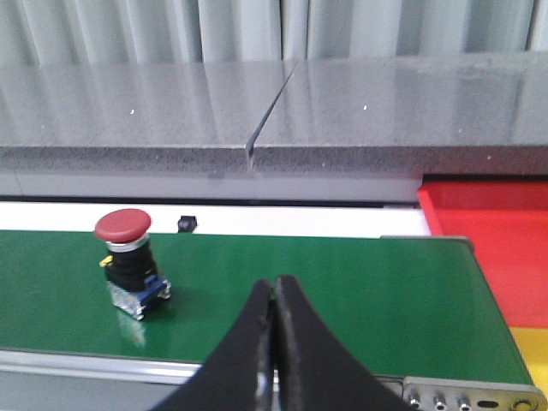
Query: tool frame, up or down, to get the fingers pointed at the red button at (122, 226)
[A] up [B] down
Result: B
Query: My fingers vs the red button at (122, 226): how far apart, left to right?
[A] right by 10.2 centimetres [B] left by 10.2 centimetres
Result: B
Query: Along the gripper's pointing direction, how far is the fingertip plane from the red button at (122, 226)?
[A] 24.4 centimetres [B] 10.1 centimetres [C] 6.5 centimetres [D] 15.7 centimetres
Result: D
